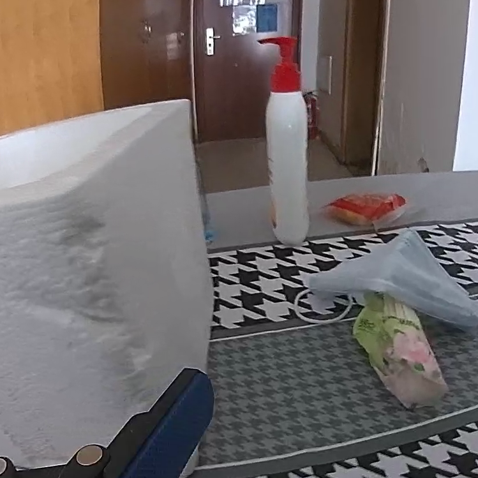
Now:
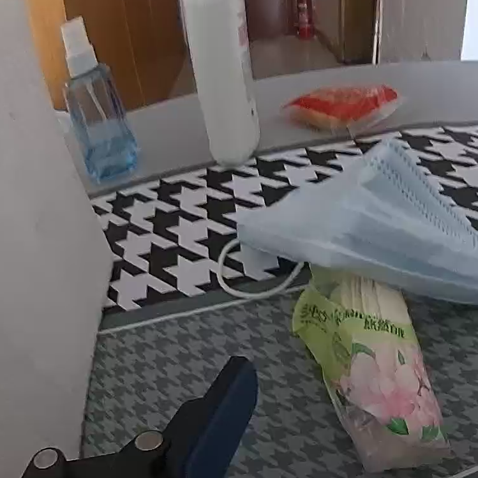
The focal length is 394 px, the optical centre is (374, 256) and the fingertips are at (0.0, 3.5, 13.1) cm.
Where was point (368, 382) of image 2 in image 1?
[403, 345]
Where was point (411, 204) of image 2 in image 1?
[423, 266]
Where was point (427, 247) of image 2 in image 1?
[433, 284]
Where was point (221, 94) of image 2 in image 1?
[290, 194]
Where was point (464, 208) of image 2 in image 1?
[452, 276]
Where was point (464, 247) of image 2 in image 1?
[453, 288]
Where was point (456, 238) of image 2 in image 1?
[448, 284]
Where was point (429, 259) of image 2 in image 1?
[433, 292]
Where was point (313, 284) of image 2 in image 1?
[365, 308]
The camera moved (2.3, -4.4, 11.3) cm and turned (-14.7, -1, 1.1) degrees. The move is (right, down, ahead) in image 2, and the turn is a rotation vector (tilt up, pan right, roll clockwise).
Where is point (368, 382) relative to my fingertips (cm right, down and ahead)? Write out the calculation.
Match in image 1: (403, 345)
Lens distortion: small
Without the rotation = (403, 345) rotated by (14.7, 1, -1.1) degrees = (410, 242)
Parallax in y = 242 - 382 = -140 px
Pixels from centre = 242 - 256 = -14 px
Depth = (focal length * move down - pixels from centre * move ahead) / parallax = (394 * (-4.4) - (-14) * 11.3) / (-140) = (-1733.6 - (-158.2)) / (-140) = -1575.4 / (-140) = 11.3 cm
Right of the camera = (x - centre x) * depth / focal length = (368 - 374) * 11.3 / 394 = -0.2 cm
Down from the camera = (y - centre y) * depth / focal length = (382 - 256) * 11.3 / 394 = 3.6 cm
From the fingertips = (right, down, depth) - fingertips = (-0.2, 3.6, 11.3) - (0.0, 3.5, 13.1) = (-0.2, 0.1, -1.8) cm
Between the fingers? yes
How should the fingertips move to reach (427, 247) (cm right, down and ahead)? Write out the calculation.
Match in image 1: (433, 284)
Lens distortion: small
Without the rotation = (433, 284) rotated by (14.7, 1, -1.1) degrees = (441, 181)
Parallax in y = 181 - 247 = -66 px
Pixels from centre = 181 - 256 = -75 px
Depth = (focal length * move down - pixels from centre * move ahead) / parallax = (394 * (-4.4) - (-75) * 11.3) / (-66) = (-1733.6 - (-847.5)) / (-66) = -886.1 / (-66) = 13.4 cm
Right of the camera = (x - centre x) * depth / focal length = (427 - 374) * 13.4 / 394 = 1.8 cm
Down from the camera = (y - centre y) * depth / focal length = (247 - 256) * 13.4 / 394 = -0.3 cm
From the fingertips = (right, down, depth) - fingertips = (1.8, -0.3, 13.4) - (0.0, 3.5, 13.1) = (1.8, -3.8, 0.3) cm
Between the fingers? no
